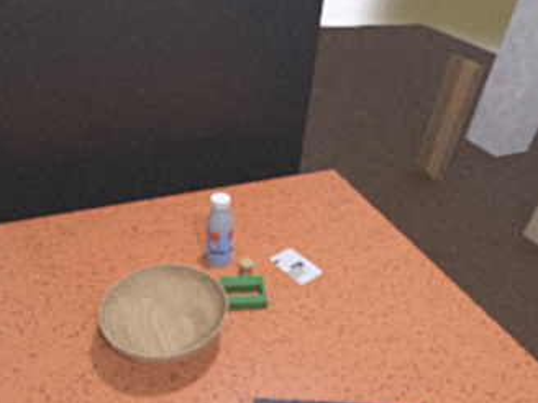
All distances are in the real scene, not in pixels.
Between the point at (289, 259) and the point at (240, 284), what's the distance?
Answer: 0.130 meters
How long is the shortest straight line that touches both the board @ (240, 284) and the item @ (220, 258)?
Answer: 0.040 meters
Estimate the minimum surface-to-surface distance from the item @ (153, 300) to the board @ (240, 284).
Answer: 0.022 meters
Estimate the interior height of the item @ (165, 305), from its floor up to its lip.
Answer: 0.063 meters
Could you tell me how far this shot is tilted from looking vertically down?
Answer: 56°
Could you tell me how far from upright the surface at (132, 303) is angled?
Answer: 42°
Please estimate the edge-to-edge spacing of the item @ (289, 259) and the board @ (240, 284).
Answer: 0.052 meters
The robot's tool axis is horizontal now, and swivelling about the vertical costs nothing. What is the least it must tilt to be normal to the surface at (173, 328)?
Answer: 90°
